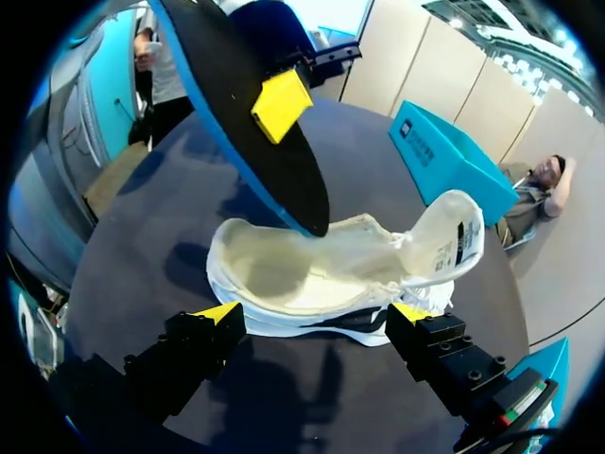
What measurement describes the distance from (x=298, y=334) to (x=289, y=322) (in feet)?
0.213

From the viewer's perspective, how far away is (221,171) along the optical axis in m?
0.316

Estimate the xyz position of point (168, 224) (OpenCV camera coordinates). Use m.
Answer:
(-0.214, -0.012, 0.233)

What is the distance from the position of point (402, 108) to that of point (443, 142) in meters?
0.261

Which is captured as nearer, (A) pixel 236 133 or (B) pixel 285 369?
(A) pixel 236 133

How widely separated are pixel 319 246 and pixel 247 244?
0.062 metres

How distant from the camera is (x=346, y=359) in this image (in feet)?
0.616

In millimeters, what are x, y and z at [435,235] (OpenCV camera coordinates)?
(96, 2, 141)

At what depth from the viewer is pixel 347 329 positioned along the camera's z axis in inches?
7.08

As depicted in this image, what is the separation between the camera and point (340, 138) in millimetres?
477

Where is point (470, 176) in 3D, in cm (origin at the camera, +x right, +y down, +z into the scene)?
(31.1, -11.4, 30.2)

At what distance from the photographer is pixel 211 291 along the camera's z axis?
20.0 cm

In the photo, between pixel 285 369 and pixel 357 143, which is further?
pixel 357 143

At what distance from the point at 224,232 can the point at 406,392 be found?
0.871 feet

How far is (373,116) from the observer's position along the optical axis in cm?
67.7

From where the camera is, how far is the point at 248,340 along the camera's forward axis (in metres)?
0.180

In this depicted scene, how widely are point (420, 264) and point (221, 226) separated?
0.160 meters

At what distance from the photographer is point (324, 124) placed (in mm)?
517

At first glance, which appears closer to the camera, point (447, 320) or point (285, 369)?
point (447, 320)

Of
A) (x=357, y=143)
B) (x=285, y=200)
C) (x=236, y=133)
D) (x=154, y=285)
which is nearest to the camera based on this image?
(x=236, y=133)

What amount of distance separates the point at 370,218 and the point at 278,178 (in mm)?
91

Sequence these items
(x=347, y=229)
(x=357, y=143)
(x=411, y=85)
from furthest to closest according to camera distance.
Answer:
(x=411, y=85) → (x=357, y=143) → (x=347, y=229)

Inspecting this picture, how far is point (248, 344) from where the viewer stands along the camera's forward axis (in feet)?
0.581
